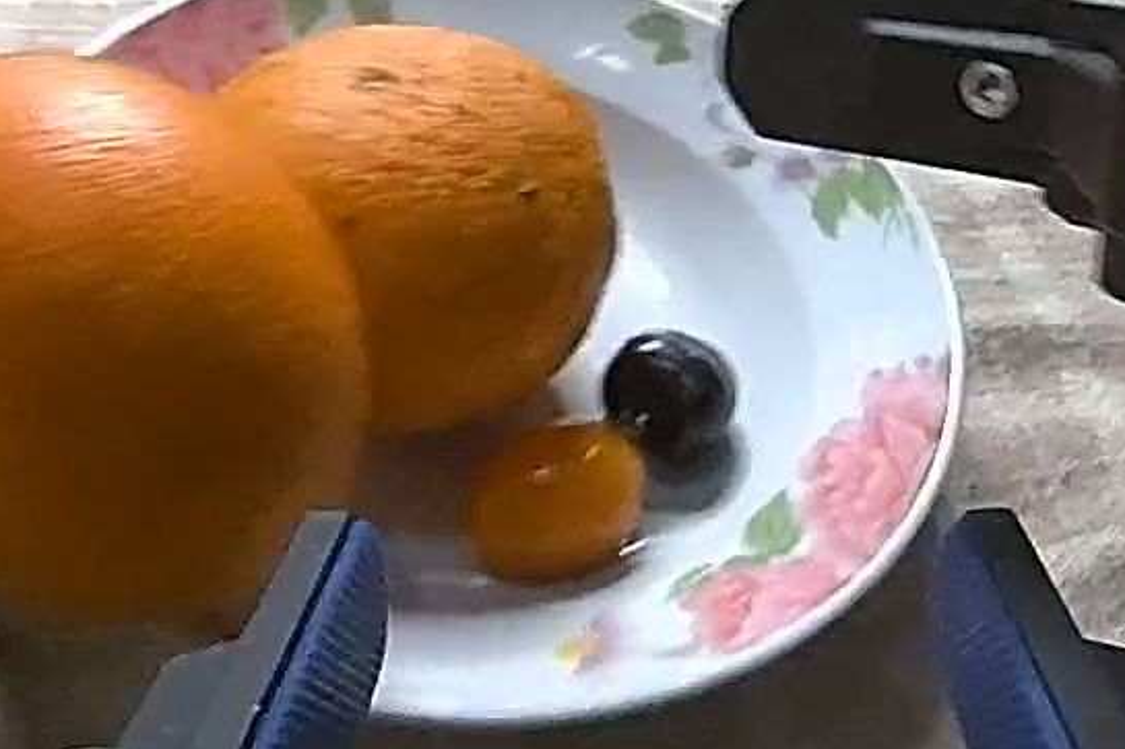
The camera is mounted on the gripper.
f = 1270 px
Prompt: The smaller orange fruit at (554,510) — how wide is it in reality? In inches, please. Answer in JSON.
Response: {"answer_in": 1.1}

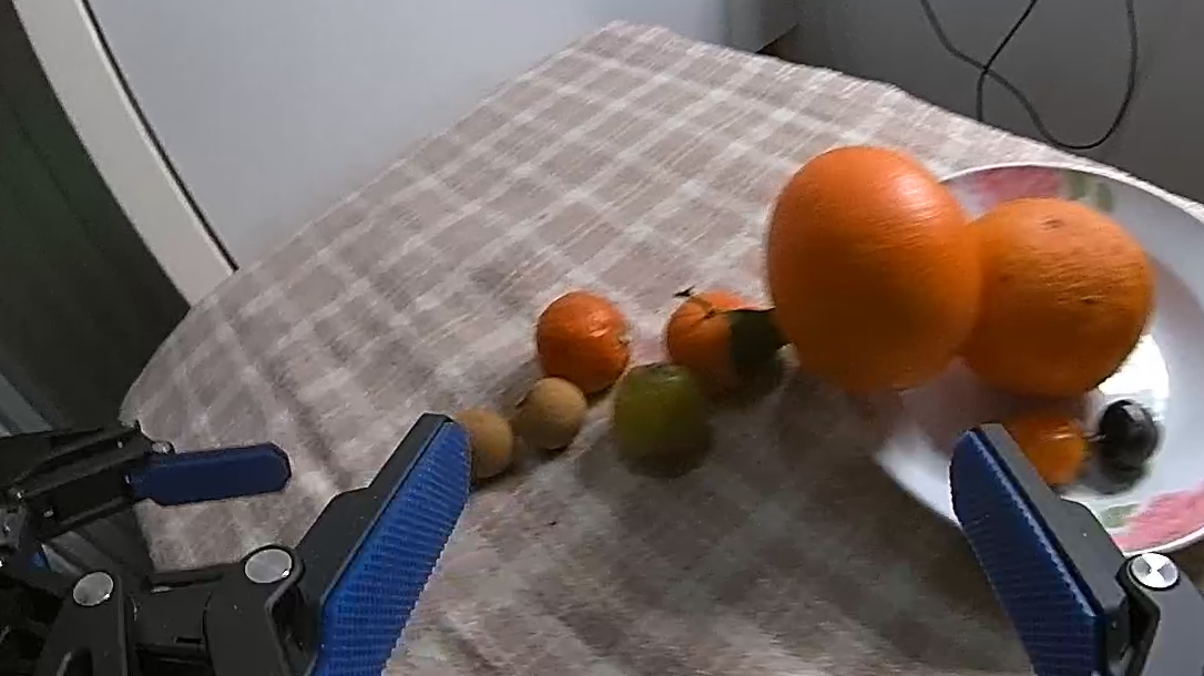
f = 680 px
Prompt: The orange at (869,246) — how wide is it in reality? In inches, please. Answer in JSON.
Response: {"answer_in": 2.4}

